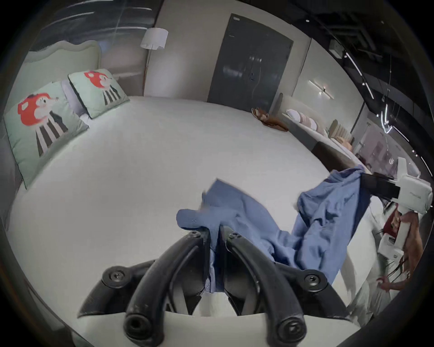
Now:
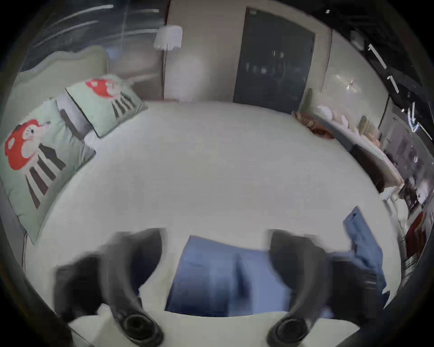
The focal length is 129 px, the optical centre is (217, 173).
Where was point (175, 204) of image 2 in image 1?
[145, 147]
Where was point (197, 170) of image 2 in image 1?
[162, 134]
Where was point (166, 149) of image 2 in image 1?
[143, 124]
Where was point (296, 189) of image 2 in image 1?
[229, 148]
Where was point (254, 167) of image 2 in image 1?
[200, 135]
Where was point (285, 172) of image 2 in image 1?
[224, 140]
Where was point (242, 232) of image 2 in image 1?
[182, 161]
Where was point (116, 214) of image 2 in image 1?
[106, 153]
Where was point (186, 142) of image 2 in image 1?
[157, 121]
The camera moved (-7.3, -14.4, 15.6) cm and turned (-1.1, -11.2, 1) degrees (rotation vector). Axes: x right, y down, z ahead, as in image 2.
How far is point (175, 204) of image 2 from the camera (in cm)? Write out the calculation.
Match in image 1: (145, 147)
Lens distortion: too large to triangulate
Estimated depth: about 23.8 cm
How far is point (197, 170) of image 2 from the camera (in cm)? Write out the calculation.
Match in image 1: (162, 134)
Lens distortion: too large to triangulate
Estimated depth: about 31.3 cm
